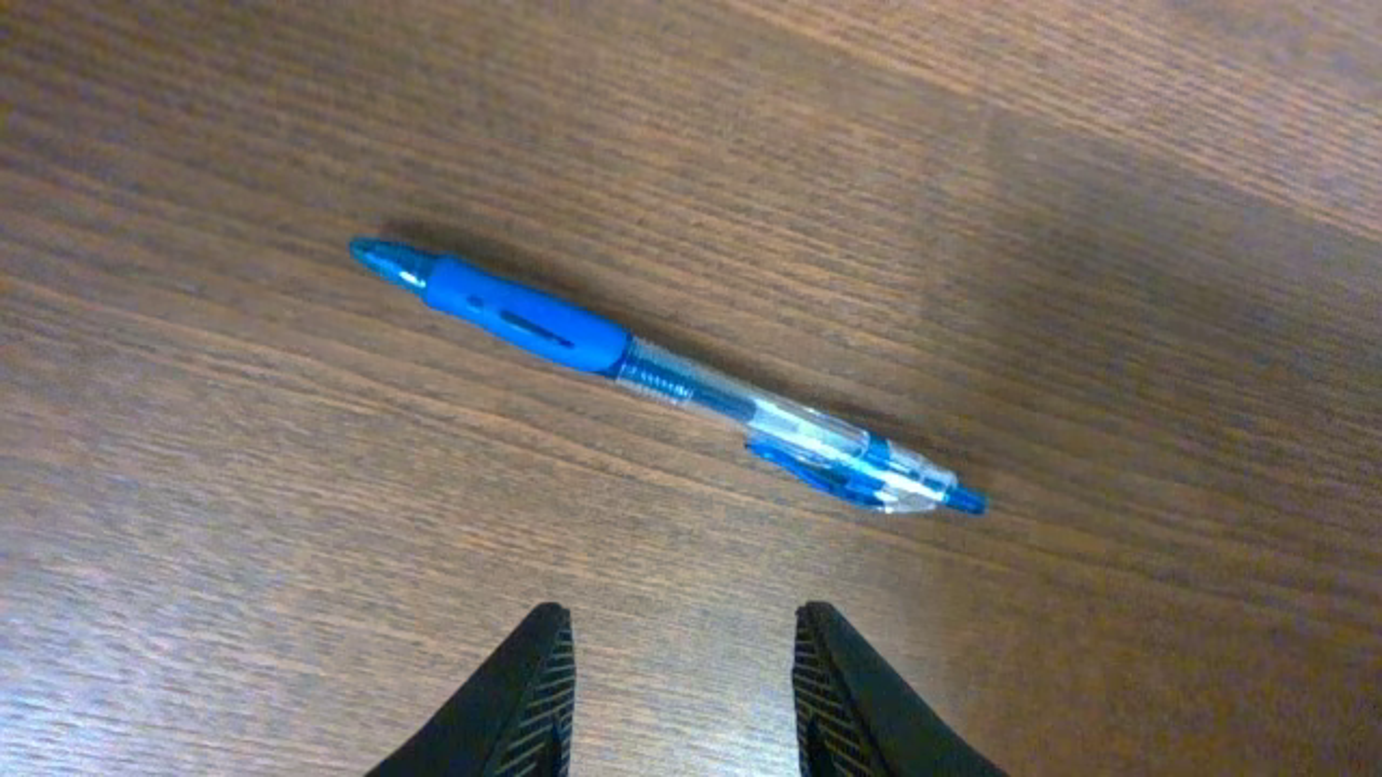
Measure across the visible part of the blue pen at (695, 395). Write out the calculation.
Actual size: about 14.1 cm
Opposite edges: (350, 245), (954, 508)
Apparent size = sqrt((954 - 350)^2 + (508 - 245)^2) = 659 px
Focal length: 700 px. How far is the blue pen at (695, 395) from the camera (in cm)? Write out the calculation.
Distance = focal length * actual size / apparent size = 700 * 14.1 / 659 = 15.0 cm
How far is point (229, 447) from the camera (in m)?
0.143
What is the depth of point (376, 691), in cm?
15.0
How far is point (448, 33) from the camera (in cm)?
14.5
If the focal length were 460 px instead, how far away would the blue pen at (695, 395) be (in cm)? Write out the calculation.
Distance = focal length * actual size / apparent size = 460 * 14.1 / 659 = 9.8 cm
